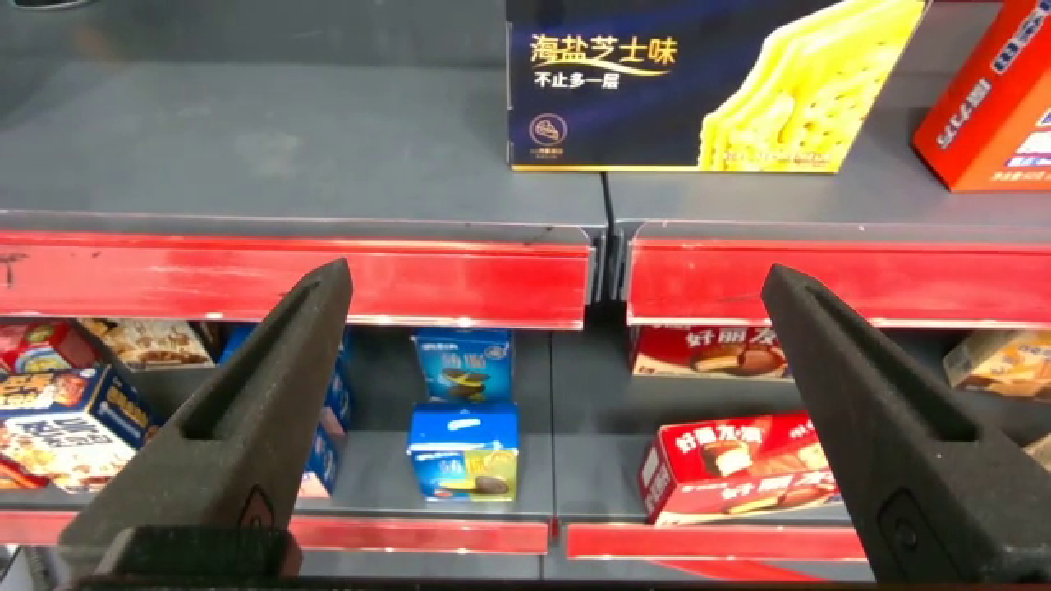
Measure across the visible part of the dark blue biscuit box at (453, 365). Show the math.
True size ≈ 9.3 cm
Endpoints: (421, 365), (511, 365)
Size in pixels = 511 - 421 = 90 px
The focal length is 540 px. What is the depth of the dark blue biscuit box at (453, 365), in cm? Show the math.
Depth = focal length * true size / size in pixels = 540 * 9.3 / 90 = 55.8 cm
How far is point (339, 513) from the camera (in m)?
0.527
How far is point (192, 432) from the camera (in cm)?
7.7
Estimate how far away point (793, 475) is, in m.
0.472
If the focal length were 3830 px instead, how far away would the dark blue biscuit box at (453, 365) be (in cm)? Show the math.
Depth = focal length * true size / size in pixels = 3830 * 9.3 / 90 = 395.8 cm
